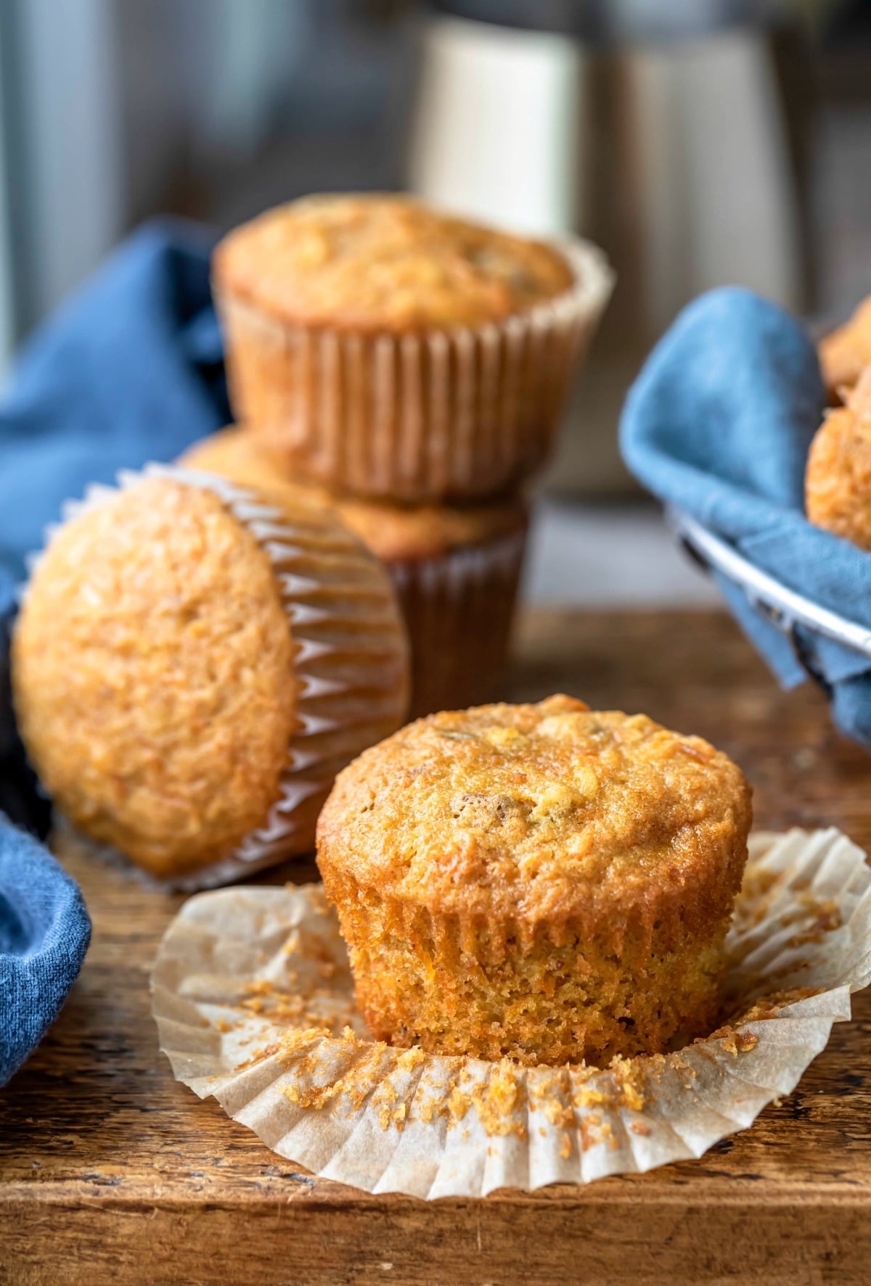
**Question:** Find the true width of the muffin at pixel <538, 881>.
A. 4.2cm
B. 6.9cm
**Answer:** B

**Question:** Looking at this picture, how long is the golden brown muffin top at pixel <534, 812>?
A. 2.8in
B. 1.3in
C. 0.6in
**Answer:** A

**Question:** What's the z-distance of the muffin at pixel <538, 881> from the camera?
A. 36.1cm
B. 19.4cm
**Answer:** A

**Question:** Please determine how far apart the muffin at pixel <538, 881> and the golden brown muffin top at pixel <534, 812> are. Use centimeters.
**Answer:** 1.4cm

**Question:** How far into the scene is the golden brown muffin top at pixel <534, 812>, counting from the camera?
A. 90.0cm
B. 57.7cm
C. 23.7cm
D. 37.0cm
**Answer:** D

